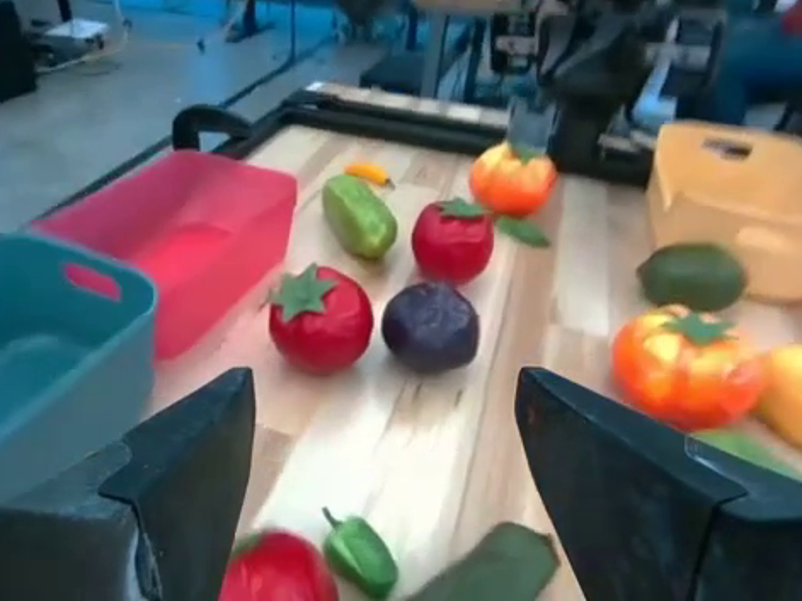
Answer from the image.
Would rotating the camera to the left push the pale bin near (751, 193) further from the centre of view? yes
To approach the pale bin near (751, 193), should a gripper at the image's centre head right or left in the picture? right
